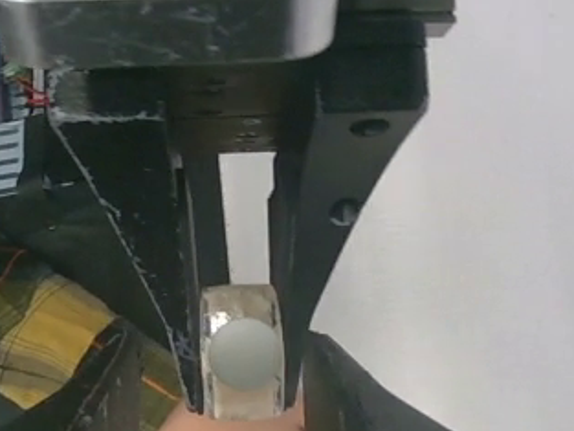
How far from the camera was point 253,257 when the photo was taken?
0.454 metres

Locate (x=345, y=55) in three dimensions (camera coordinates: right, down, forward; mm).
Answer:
(11, -30, 139)

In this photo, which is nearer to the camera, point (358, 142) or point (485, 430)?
point (358, 142)

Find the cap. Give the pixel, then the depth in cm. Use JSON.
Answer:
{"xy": [244, 354], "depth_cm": 18.4}

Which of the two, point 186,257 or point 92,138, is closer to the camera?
point 92,138

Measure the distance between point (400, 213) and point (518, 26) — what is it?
15.4 centimetres

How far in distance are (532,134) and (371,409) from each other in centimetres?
40.3

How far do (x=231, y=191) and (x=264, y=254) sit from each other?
49 millimetres

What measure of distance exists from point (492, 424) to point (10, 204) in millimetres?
337

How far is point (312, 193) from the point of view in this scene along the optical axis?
0.546 feet

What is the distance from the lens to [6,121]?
50.7 centimetres

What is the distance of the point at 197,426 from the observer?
381 mm

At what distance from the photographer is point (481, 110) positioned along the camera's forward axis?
0.479 metres

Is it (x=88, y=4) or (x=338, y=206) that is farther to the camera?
(x=338, y=206)

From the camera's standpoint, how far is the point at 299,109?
6.61 inches

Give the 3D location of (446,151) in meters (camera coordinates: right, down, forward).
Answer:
(0.101, -0.040, 0.471)

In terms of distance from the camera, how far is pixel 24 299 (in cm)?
39.7

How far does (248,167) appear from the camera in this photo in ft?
1.566
